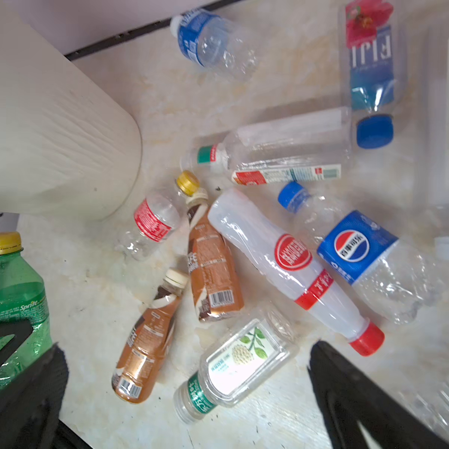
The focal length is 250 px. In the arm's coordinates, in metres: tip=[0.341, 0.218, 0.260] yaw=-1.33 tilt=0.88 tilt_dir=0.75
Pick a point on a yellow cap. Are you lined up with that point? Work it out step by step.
Yellow cap: at (1, 242)
Going straight down, the gripper lands at: (291, 308)
Error right in the image: about -0.232 m
Error up in the image: about 0.065 m
Image right, in the arm's axes = (cos(yaw), sin(yaw)) = (cos(-1.33), sin(-1.33)) = (0.238, -0.971)
Image up, in the arm's axes = (-sin(yaw), cos(yaw)) = (0.971, 0.238)
Move = error right * image right + error up * image up = -0.232 * (0.238, -0.971) + 0.065 * (0.971, 0.238) = (0.008, 0.241) m
New position = tip + move = (0.341, 0.218) + (0.008, 0.241) = (0.349, 0.459) m
Length of the move = sqrt(0.008^2 + 0.241^2) = 0.241 m
Lined up (within 0.02 m)? 0.241 >= 0.02, so no
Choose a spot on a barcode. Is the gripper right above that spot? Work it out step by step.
Barcode: at (221, 298)
Going straight down, the gripper lands at: (291, 308)
Error right in the image: about -0.063 m
Error up in the image: about 0.012 m
Image right, in the arm's axes = (cos(yaw), sin(yaw)) = (cos(-1.33), sin(-1.33)) = (0.238, -0.971)
Image up, in the arm's axes = (-sin(yaw), cos(yaw)) = (0.971, 0.238)
Move = error right * image right + error up * image up = -0.063 * (0.238, -0.971) + 0.012 * (0.971, 0.238) = (-0.003, 0.064) m
New position = tip + move = (0.341, 0.218) + (-0.003, 0.064) = (0.338, 0.282) m
Length of the move = sqrt((-0.003)^2 + 0.064^2) = 0.064 m
Lined up (within 0.02 m)? 0.064 >= 0.02, so no
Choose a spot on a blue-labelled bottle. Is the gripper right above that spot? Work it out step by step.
Blue-labelled bottle: at (393, 275)
Going straight down, the gripper lands at: (291, 308)
Error right in the image: about 0.094 m
Error up in the image: about 0.032 m
Image right, in the arm's axes = (cos(yaw), sin(yaw)) = (cos(-1.33), sin(-1.33)) = (0.238, -0.971)
Image up, in the arm's axes = (-sin(yaw), cos(yaw)) = (0.971, 0.238)
Move = error right * image right + error up * image up = 0.094 * (0.238, -0.971) + 0.032 * (0.971, 0.238) = (0.053, -0.084) m
New position = tip + move = (0.341, 0.218) + (0.053, -0.084) = (0.394, 0.134) m
Length of the move = sqrt(0.053^2 + (-0.084)^2) = 0.099 m
Lined up (within 0.02 m)? 0.099 >= 0.02, so no
